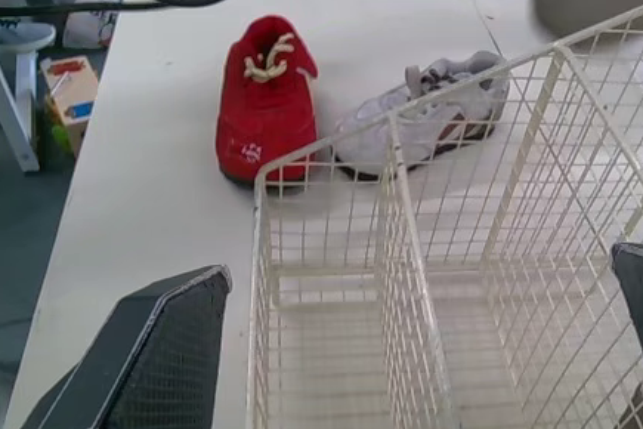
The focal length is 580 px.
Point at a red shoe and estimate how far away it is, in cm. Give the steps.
Location: (268, 114)
Opposite edges: (221, 99), (311, 101)
Apparent size = √((311 - 221)² + (101 - 99)²) = 90 px
Actual size ≈ 6.8 cm
Distance from the camera = focal length · actual size / apparent size = 580 · 6.8 / 90 = 43.8 cm
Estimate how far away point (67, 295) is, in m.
0.35
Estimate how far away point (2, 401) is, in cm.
44.0
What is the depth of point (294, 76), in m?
0.44
